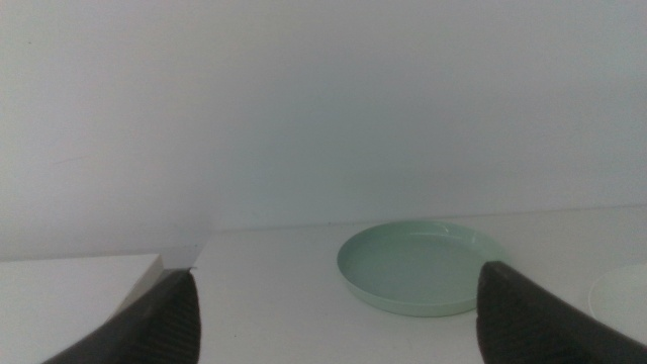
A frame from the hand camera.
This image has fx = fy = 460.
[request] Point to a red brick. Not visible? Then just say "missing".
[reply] missing
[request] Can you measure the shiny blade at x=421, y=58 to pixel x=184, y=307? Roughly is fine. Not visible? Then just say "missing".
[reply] missing
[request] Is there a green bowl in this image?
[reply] yep
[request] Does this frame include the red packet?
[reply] nope
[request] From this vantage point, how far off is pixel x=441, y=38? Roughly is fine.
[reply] 22 inches
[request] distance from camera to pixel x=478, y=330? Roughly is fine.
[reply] 5 inches
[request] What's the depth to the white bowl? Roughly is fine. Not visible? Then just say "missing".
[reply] 17 inches
